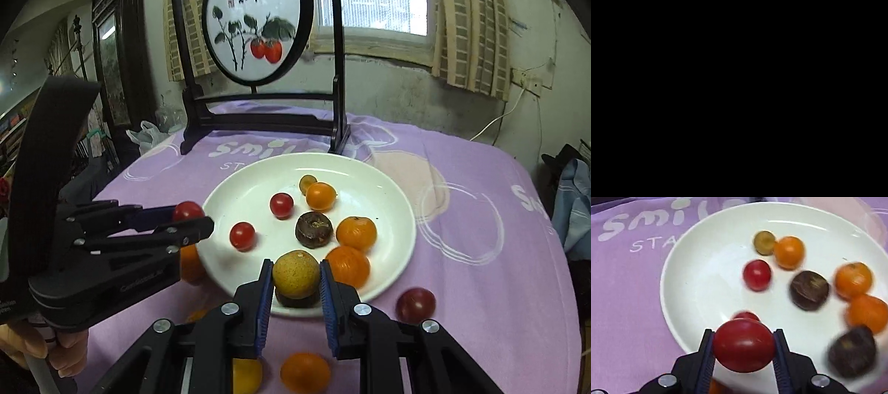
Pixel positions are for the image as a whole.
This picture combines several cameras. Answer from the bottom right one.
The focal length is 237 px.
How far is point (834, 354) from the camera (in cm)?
17.4
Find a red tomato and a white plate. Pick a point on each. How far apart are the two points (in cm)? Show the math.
Red tomato: at (744, 344), depth ≈ 10.3 cm
White plate: at (708, 295), depth ≈ 24.1 cm
Difference across the image ≈ 3.8 cm
Depth difference = 24.1 - 10.3 = 13.8 cm
Straight-line distance = sqrt(difference across the image^2 + depth difference^2) = sqrt(3.8^2 + 13.8^2) = 14.3 cm
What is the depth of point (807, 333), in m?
0.21
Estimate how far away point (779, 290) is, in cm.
24.8
